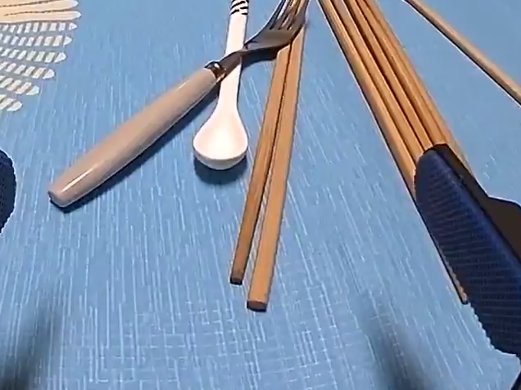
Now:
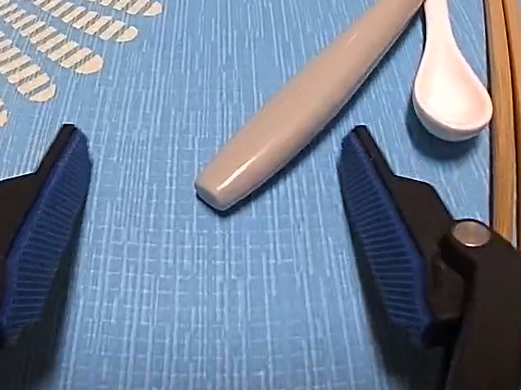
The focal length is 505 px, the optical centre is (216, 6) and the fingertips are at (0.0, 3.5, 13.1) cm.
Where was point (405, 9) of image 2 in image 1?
[203, 86]
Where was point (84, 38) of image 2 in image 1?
out of view
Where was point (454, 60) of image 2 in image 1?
[231, 118]
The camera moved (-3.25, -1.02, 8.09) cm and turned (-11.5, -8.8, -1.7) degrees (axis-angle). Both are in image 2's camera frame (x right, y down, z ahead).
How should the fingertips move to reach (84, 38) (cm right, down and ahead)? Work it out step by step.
Same point in image 1: out of view, so can't triangulate
Depth by eye ≈ 15.8 cm
Right of the camera = (x - centre x) · depth / focal length = (84 - 216) · 15.8 / 505 = -4.1 cm
Down from the camera = (y - centre y) · depth / focal length = (38 - 6) · 15.8 / 505 = 1.0 cm
From the fingertips = (right, down, depth) - fingertips = (-4.1, 1.0, 15.8) - (0.0, 3.5, 13.1) = (-4.1, -2.5, 2.7) cm
Would closing now pinch that exact spot? no
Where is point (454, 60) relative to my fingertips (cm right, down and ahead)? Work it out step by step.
Same point in image 1: (231, 118)
Lens distortion: too large to triangulate
Depth by eye ≈ 14.0 cm
Right of the camera ≈ 7.2 cm
Down from the camera ≈ 1.7 cm
From the fingertips = (right, down, depth) - fingertips = (7.2, 1.7, 14.0) - (0.0, 3.5, 13.1) = (7.2, -1.8, 0.9) cm
Would closing now pinch that exact spot? no
